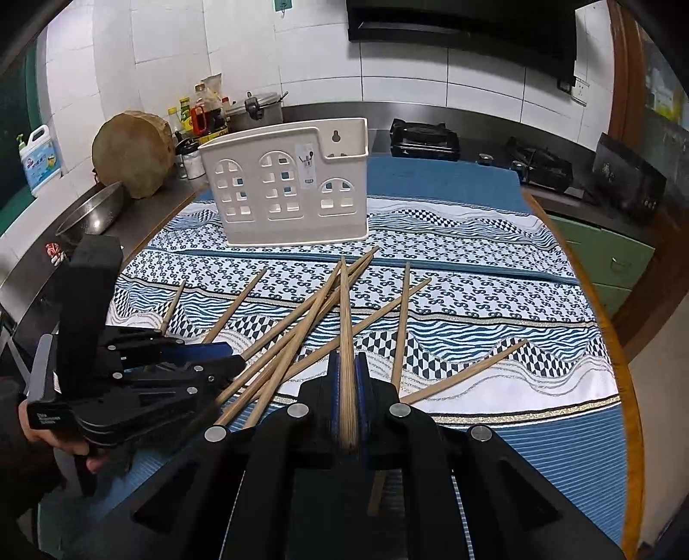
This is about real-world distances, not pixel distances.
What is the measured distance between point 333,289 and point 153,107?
930mm

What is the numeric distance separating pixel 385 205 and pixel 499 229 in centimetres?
17.9

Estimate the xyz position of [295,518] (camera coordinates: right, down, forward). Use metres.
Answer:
(-0.033, 0.153, 0.130)

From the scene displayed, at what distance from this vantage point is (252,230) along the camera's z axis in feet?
1.029

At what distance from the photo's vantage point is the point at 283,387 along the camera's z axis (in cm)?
20.2

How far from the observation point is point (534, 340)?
209 millimetres

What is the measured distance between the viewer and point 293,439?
0.070 m

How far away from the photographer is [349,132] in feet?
0.906

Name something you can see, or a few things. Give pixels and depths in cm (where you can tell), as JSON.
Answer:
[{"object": "round wooden block", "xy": [133, 156]}, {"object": "detergent bottle", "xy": [41, 160]}, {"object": "metal bowl", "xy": [91, 215]}, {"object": "pot", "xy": [253, 107], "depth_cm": 62.5}, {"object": "gas stove", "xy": [538, 164], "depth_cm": 60.6}]

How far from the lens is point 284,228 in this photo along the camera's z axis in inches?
12.17

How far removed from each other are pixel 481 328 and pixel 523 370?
2.31 inches

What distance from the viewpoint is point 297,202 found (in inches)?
11.25

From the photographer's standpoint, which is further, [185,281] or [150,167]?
[150,167]

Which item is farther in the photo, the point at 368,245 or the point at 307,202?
the point at 368,245

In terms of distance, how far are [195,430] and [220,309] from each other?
161 millimetres

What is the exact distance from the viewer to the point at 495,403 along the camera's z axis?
175mm

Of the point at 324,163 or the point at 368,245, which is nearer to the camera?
the point at 324,163

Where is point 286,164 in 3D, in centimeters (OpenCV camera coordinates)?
(-6.0, -13.5, 25.1)
